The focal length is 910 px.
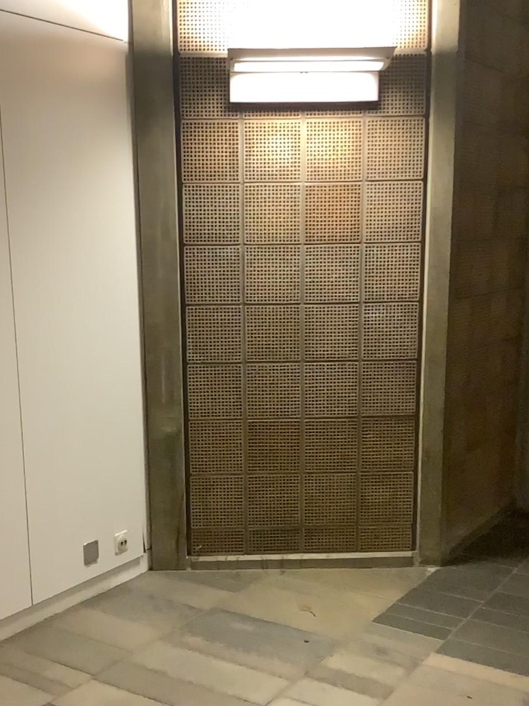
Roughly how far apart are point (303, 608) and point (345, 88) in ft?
6.75

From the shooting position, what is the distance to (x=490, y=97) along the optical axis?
4320 millimetres

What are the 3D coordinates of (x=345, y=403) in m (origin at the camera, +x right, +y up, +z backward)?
(0.36, -0.22, -3.98)

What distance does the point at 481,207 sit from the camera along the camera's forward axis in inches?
169

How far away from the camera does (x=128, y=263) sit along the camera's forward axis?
3.78m

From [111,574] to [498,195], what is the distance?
2.64 meters

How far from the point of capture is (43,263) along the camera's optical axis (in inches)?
133

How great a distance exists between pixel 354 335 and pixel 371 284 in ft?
0.75

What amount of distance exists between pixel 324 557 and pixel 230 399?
841 millimetres

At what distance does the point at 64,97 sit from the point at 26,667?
6.81 feet

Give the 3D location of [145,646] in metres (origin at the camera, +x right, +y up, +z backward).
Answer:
(-0.44, -1.08, -3.25)

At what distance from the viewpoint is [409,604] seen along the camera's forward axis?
365cm

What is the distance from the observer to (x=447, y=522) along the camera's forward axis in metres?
4.22

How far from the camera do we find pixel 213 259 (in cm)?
389

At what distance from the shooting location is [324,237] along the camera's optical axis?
3890 mm

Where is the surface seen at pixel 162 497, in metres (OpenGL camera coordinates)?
(-0.46, -0.64, -4.00)

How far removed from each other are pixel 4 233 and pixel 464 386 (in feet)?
7.22

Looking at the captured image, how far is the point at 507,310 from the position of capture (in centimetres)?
479
